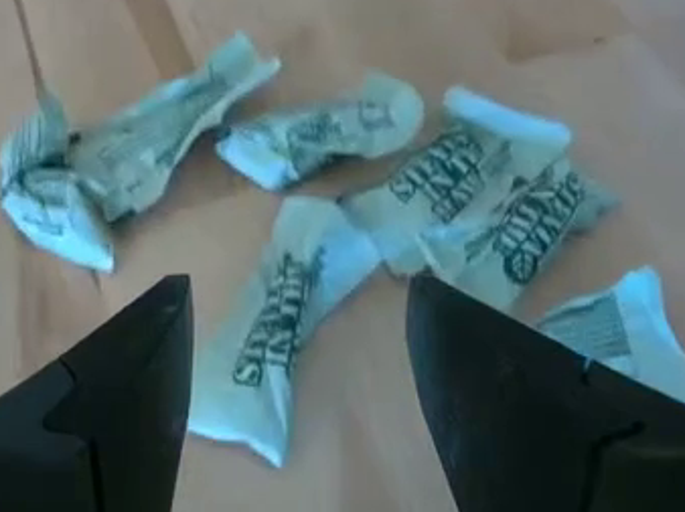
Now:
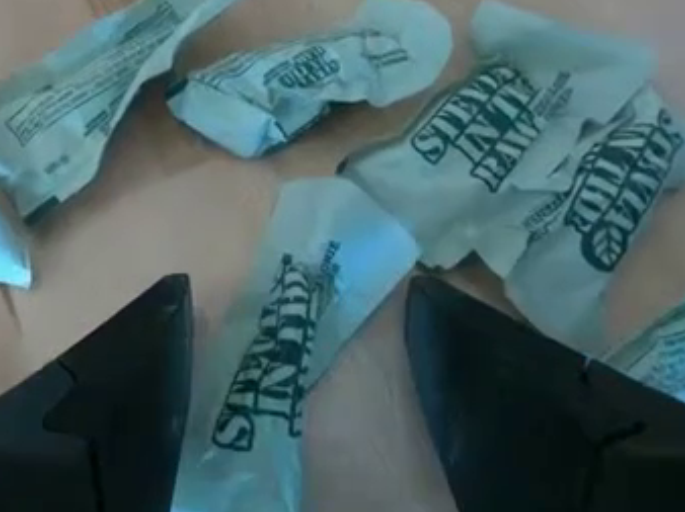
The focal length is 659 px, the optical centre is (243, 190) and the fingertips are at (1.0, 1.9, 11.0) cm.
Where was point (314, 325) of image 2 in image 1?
[305, 304]
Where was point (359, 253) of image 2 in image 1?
[338, 257]
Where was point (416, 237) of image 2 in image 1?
[381, 250]
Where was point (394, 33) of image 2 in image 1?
[383, 106]
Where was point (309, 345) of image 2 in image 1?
[301, 318]
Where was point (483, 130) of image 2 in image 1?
[442, 180]
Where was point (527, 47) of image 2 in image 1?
[480, 122]
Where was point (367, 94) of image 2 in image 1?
[361, 149]
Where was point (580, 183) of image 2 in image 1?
[506, 221]
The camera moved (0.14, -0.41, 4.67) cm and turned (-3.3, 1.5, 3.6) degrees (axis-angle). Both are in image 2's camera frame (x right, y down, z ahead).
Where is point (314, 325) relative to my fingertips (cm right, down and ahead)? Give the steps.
Match in image 1: (305, 304)
Lens distortion: small
Without the rotation = (305, 304) rotated by (3.3, -1.5, -3.6) degrees = (293, 262)
Shift in y = 262 - 325 = -63 px
Pixels from centre = 262 - 190 = 72 px
Depth = (focal length * move down - pixels from centre * move ahead) / shift = (659 * (-0.41) - 72 * 4.67) / (-63) = (-270.19 - 336.24) / (-63) = -606.43 / (-63) = 9.6 cm
Right of the camera = (x - centre x) * depth / focal length = (314 - 243) * 9.6 / 659 = 1.0 cm
Down from the camera = (y - centre y) * depth / focal length = (325 - 190) * 9.6 / 659 = 2.0 cm
From the fingertips = (right, down, depth) - fingertips = (1.0, 2.0, 9.6) - (1.0, 1.9, 11.0) = (0.0, 0.1, -1.4) cm
Would closing now pinch that exact spot? yes
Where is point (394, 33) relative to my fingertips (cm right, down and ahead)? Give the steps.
Match in image 1: (383, 106)
Lens distortion: small
Without the rotation = (383, 106) rotated by (3.3, -1.5, -3.6) degrees = (360, 59)
Shift in x = 360 - 394 = -34 px
Pixels from centre = 360 - 243 = 117 px
Depth = (focal length * move right - pixels from centre * move ahead) / shift = (659 * 0.14 - 117 * 4.67) / (-34) = (92.26 - 546.39) / (-34) = -454.13 / (-34) = 13.4 cm
Right of the camera = (x - centre x) * depth / focal length = (394 - 243) * 13.4 / 659 = 3.1 cm
Down from the camera = (y - centre y) * depth / focal length = (33 - 190) * 13.4 / 659 = -3.2 cm
From the fingertips = (right, down, depth) - fingertips = (3.1, -3.2, 13.4) - (1.0, 1.9, 11.0) = (2.1, -5.1, 2.4) cm
Would closing now pinch that exact spot? no
